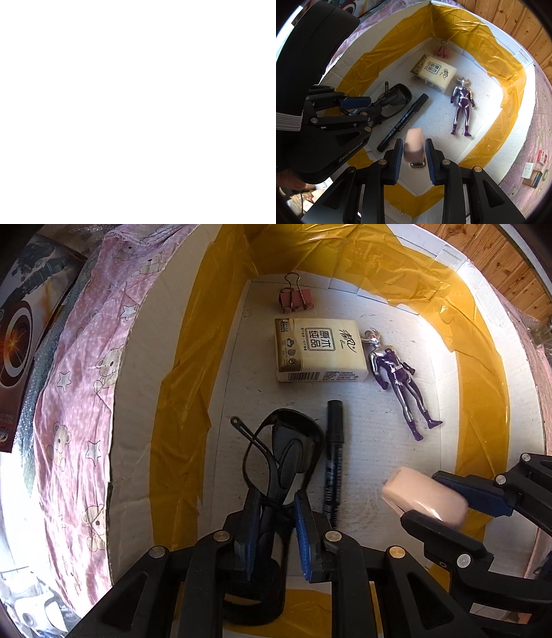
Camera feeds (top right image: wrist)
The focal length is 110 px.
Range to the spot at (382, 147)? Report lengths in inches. 7 inches
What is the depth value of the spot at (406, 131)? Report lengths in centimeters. 19 centimeters
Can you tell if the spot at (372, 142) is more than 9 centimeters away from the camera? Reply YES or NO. YES
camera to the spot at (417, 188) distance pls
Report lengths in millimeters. 167 millimeters
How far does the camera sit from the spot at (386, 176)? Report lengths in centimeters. 6 centimeters
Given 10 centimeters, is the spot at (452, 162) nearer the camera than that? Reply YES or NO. YES
